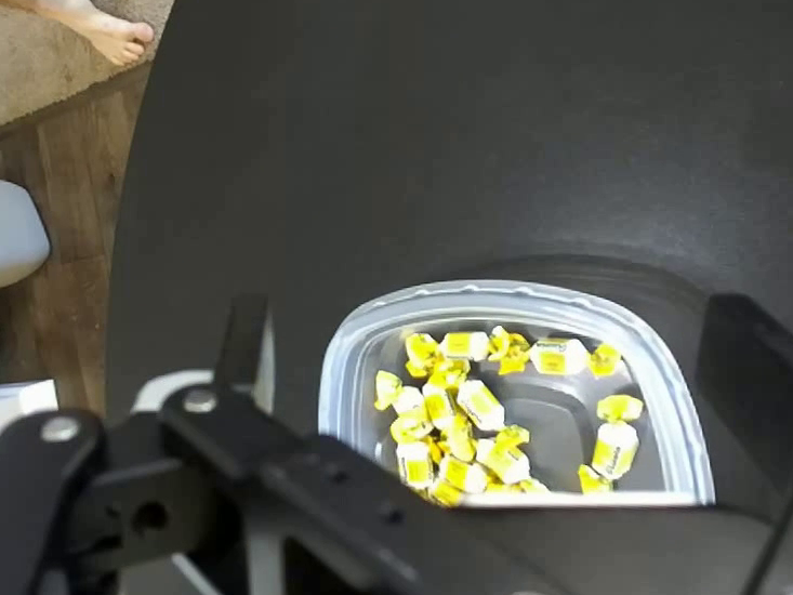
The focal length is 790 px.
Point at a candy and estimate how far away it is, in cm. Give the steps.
Pixel: (484, 409)
Edge pixels: (463, 384), (499, 428)
Span in pixels = √((499 − 463)² + (428 − 384)²) = 57 px
Physical span ≈ 2.8 cm
Distance from the camera = focal length × physical span / span in pixels = 790 × 2.8 / 57 = 38.8 cm
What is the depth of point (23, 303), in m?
2.01
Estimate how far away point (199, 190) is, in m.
0.52
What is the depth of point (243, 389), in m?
0.12
